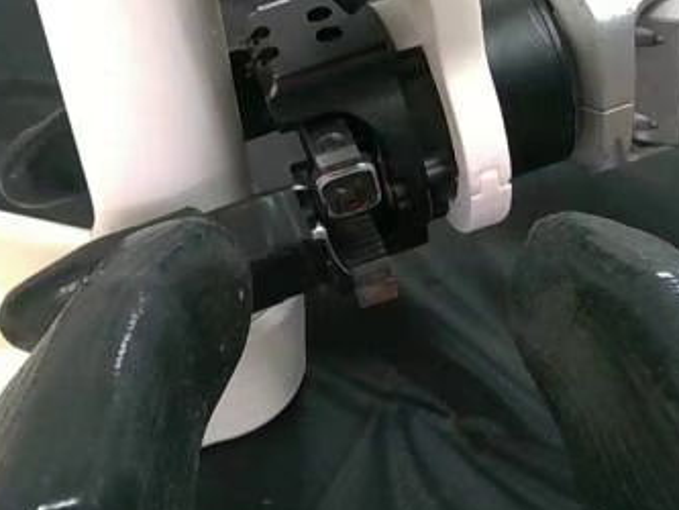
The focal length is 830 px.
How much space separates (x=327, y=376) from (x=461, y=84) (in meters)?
0.099

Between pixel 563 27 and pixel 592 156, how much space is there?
0.105ft

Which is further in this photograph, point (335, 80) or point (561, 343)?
point (335, 80)

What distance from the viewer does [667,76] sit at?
0.187 m

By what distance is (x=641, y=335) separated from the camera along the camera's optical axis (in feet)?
0.235

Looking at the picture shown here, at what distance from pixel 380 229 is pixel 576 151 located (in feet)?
0.179

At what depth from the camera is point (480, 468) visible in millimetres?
212

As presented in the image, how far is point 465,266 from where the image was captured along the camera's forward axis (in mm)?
266

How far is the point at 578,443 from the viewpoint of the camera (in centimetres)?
8.8

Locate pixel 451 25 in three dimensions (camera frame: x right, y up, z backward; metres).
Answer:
(0.022, 0.046, -0.164)

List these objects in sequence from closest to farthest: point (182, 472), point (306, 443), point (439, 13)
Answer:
point (182, 472)
point (439, 13)
point (306, 443)

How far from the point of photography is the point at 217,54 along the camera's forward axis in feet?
0.577

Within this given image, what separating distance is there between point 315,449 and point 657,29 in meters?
0.129

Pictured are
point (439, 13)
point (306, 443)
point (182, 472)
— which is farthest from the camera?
point (306, 443)

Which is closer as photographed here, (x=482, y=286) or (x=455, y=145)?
(x=455, y=145)

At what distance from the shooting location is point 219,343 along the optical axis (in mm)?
91

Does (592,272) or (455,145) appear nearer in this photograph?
(592,272)

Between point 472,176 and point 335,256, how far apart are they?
1.29 inches

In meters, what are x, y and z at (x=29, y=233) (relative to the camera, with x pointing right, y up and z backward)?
(-0.085, 0.006, -0.225)

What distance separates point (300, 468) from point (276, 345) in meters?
0.034

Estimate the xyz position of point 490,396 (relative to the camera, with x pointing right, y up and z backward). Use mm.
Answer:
(40, -38, -228)

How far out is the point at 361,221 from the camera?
17.2cm

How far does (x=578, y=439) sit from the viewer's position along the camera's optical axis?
0.287 feet
